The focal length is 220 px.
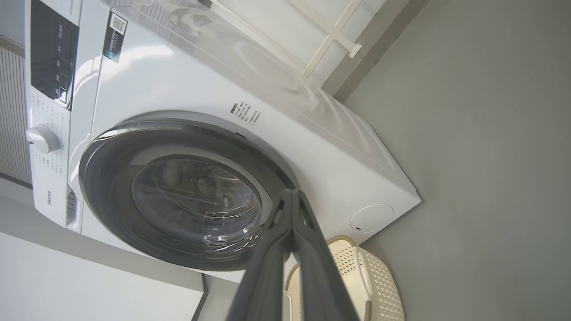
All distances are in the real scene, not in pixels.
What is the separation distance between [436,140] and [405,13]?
666mm

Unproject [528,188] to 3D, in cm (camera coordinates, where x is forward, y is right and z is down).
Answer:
(33.8, 39.5, 4.7)

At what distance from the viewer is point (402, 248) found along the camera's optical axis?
0.49 m

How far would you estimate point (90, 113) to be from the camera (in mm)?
359

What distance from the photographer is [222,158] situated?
0.37m

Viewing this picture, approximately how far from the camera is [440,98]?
58.0 cm

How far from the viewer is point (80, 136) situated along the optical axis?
15.18 inches

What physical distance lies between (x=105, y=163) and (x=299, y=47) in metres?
0.90

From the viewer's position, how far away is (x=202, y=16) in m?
0.47

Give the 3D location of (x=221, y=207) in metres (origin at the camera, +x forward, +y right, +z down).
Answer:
(0.533, -0.154, 0.115)

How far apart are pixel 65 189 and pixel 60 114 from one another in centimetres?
19.6

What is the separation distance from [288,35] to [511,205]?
0.95 meters

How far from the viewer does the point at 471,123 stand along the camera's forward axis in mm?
473

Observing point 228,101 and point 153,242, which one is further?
point 153,242

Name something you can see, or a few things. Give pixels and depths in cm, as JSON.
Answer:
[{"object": "knob", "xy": [42, 138], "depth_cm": 37.9}]

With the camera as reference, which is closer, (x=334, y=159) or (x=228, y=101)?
(x=228, y=101)

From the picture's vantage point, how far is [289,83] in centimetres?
48.7

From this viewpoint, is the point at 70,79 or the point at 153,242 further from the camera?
the point at 153,242
